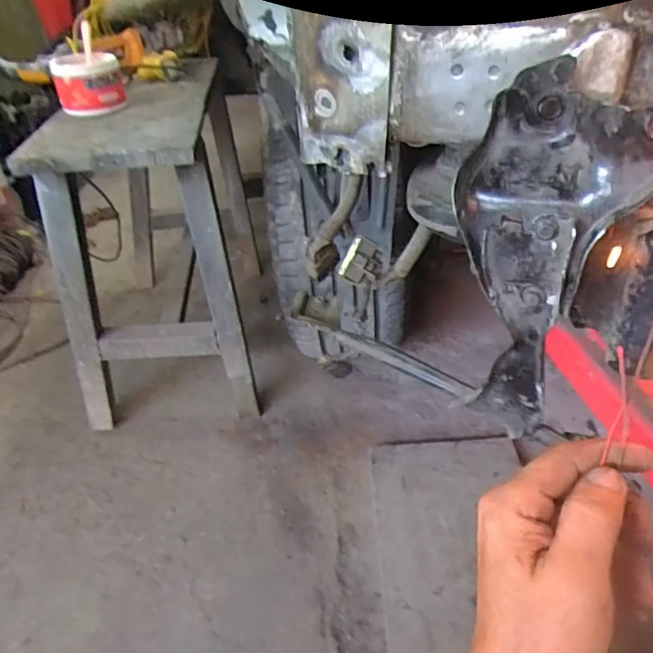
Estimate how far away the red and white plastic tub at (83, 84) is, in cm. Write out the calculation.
Endpoints: (53, 84), (124, 84)
Physical size ≈ 13.0 cm
Size in the image = 124 - 53 = 71 px
Focal length ≈ 510 px
Distance from the camera = focal length · physical size / size in the image = 510 · 13.0 / 71 = 93.4 cm
